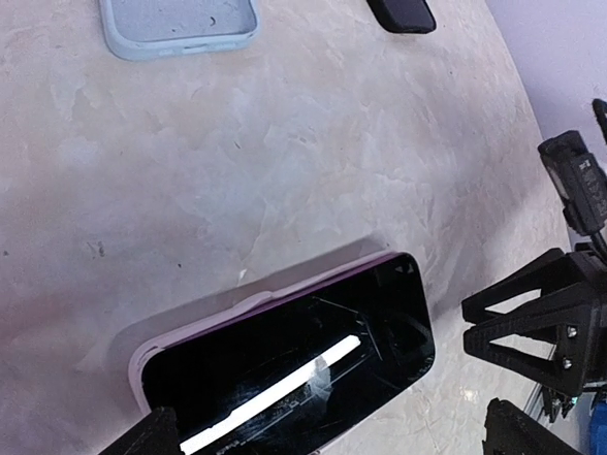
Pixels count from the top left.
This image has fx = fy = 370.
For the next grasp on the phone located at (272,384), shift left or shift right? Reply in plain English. Left.
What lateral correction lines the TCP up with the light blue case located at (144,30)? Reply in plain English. That's 8.1 cm to the left.
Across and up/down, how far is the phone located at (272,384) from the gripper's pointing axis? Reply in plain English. Go 2.3 cm to the left and 2.2 cm down.
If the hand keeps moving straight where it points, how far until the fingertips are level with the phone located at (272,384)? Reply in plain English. The phone located at (272,384) is 3.7 cm ahead.
